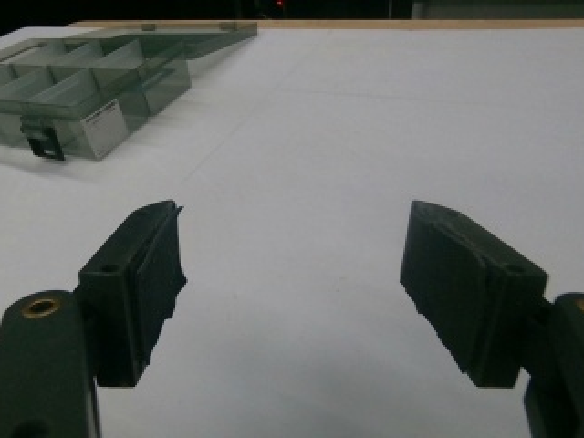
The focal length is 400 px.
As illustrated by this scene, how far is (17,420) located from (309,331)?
122mm

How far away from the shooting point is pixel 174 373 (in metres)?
0.147

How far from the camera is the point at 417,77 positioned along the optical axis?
1.062ft

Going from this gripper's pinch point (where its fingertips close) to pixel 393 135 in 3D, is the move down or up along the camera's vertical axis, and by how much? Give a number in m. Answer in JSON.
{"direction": "up", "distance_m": 0.060}

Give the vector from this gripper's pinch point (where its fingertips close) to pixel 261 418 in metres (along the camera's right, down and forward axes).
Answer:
(-0.010, 0.061, 0.021)

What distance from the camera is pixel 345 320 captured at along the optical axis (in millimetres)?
160

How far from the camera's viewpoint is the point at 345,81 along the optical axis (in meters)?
0.330

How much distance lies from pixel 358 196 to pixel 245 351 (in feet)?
0.347

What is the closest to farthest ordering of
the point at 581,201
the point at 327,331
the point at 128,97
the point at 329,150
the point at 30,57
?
the point at 327,331 → the point at 581,201 → the point at 329,150 → the point at 128,97 → the point at 30,57

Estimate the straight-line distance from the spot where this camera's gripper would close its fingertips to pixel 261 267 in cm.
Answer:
7.4

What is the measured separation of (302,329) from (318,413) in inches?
1.29

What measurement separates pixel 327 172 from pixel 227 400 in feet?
0.461

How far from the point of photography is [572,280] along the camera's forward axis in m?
0.169

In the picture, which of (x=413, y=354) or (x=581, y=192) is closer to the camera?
(x=413, y=354)

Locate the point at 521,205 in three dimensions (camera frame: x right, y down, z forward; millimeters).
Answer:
(112, -7, 204)

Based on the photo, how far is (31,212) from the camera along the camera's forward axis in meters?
0.229

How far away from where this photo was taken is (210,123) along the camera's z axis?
0.962 ft

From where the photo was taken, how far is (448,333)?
8.7cm

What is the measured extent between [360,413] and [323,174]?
136 mm

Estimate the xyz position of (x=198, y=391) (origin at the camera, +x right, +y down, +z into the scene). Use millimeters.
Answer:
(-34, 63, 142)

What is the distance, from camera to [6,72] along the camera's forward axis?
1.055 feet

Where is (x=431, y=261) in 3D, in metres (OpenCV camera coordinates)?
(0.031, 0.010, 0.091)

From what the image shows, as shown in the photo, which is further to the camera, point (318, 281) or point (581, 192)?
point (581, 192)

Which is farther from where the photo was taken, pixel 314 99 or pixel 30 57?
pixel 30 57

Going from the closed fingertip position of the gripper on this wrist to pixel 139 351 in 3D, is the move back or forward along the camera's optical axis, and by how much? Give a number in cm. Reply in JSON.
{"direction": "back", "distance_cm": 4.1}

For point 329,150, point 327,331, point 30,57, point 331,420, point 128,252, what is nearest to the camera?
point 128,252

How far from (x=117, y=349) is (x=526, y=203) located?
20.3cm
